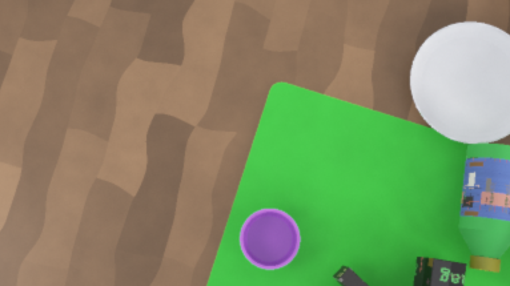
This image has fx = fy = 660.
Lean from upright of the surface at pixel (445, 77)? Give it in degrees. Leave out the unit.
90

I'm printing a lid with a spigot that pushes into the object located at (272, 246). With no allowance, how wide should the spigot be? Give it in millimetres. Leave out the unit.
57

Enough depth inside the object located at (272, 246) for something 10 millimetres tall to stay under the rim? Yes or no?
Yes.

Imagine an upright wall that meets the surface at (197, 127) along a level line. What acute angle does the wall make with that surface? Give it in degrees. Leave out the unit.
90

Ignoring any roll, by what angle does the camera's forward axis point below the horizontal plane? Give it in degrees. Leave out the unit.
82

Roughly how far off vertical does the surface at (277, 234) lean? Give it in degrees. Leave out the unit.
90

